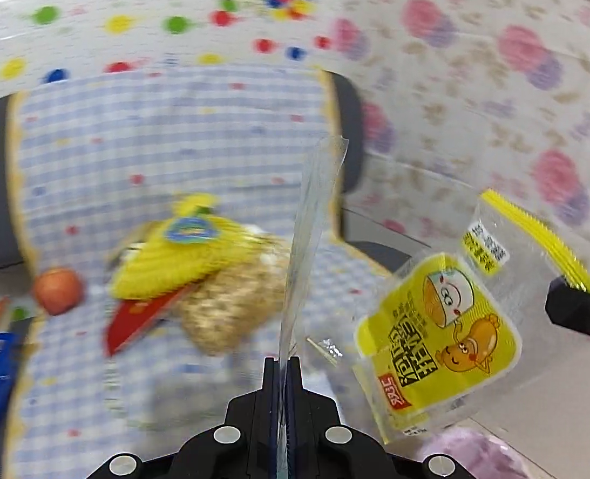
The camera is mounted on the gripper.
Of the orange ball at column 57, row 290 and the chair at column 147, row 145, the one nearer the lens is the orange ball.
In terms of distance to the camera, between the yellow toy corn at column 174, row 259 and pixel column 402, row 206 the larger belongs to pixel column 402, row 206.
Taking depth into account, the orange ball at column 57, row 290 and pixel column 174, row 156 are 27.4 cm apart.
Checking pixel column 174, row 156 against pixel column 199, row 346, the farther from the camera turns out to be pixel column 174, row 156.
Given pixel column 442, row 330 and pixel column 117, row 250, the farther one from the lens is pixel column 117, row 250.
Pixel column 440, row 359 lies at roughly 15.4 cm from the camera.
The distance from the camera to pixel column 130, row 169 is 45.5 cm.
